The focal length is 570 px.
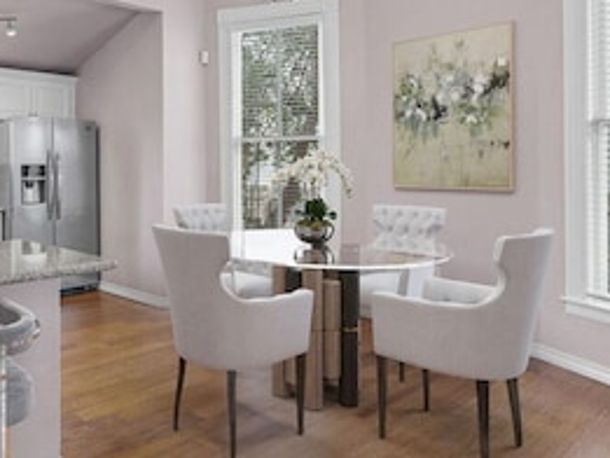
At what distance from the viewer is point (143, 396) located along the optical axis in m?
3.15

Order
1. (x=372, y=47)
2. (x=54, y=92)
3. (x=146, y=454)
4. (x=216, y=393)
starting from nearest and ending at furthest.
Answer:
(x=146, y=454), (x=216, y=393), (x=372, y=47), (x=54, y=92)

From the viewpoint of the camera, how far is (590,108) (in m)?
3.82

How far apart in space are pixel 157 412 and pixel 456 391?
5.65 feet

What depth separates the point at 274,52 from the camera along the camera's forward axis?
16.5 feet

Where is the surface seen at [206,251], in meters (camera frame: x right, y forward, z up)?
(-0.46, 2.47, -0.09)

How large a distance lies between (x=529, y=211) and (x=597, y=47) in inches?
42.0

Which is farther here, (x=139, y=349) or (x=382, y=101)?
(x=382, y=101)

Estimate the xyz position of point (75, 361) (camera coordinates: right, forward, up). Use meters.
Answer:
(-1.55, 3.59, -0.88)

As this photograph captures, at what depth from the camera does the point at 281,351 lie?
2747 mm

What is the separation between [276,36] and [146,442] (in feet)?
12.0

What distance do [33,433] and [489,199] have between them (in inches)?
131

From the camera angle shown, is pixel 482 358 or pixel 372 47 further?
pixel 372 47

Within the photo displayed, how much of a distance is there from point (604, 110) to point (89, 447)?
343cm

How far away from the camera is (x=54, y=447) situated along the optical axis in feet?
7.36

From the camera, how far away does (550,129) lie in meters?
4.00

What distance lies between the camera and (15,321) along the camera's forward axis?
161 centimetres

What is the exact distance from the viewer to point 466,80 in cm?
427

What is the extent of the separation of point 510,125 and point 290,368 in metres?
2.19

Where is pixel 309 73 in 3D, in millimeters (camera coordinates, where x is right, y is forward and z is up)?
(-25, 4926, 1355)

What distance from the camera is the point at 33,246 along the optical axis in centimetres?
224

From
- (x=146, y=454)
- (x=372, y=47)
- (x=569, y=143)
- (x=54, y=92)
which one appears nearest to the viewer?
(x=146, y=454)

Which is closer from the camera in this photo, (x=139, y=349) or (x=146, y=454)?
(x=146, y=454)
